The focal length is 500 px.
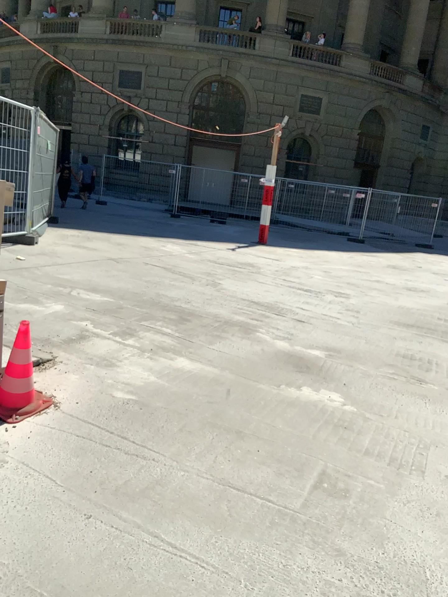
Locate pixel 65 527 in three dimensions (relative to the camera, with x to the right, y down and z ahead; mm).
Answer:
(-592, 854, 1853)

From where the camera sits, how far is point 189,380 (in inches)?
128

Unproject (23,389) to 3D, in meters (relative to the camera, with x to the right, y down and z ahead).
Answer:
(-1.04, 0.48, 2.59)

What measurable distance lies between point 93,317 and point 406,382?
2.59 meters

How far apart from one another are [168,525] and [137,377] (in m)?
1.36

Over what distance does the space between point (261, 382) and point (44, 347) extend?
4.96ft

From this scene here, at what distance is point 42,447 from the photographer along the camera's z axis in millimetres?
2316

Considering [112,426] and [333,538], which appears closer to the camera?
[333,538]

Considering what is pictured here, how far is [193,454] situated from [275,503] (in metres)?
0.48

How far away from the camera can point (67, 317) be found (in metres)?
4.16

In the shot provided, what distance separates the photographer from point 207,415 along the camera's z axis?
2.80m

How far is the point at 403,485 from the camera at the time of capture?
2.34 metres

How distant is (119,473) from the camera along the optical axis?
2193mm

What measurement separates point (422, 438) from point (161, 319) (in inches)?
97.0

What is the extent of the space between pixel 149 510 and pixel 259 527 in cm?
44

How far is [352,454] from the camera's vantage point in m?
2.56

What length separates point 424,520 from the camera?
6.91 feet

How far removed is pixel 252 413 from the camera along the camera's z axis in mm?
2891

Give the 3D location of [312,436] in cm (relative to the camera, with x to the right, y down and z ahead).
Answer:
(47, 75, 270)
